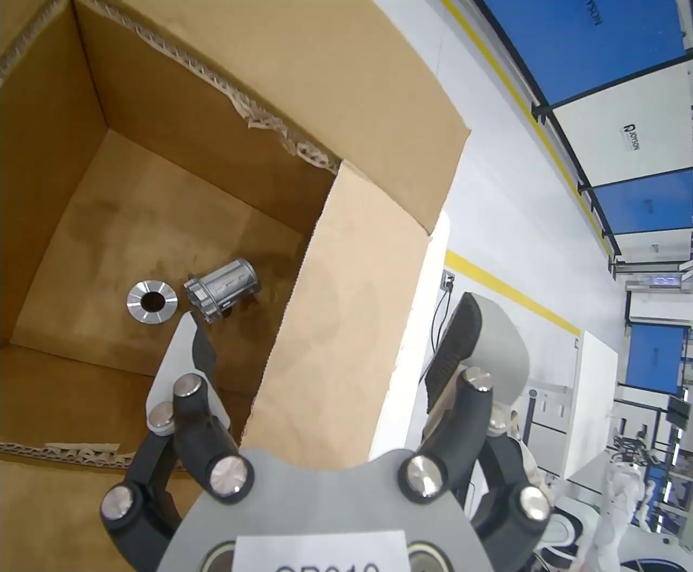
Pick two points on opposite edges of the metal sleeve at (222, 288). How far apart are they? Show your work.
Real size ≈ 4.3 cm
Edge pixels: (215, 270), (231, 308)
Size in the image = √((231 − 215)² + (308 − 270)²) = 41 px
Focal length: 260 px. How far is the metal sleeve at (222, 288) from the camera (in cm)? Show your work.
Depth = focal length × real size ÷ size in the image = 260 × 4.3 ÷ 41 = 27.3 cm
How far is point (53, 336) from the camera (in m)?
0.232
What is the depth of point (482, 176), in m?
1.665
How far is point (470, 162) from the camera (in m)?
1.597
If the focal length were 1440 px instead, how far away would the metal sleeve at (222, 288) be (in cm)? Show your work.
Depth = focal length × real size ÷ size in the image = 1440 × 4.3 ÷ 41 = 151.0 cm
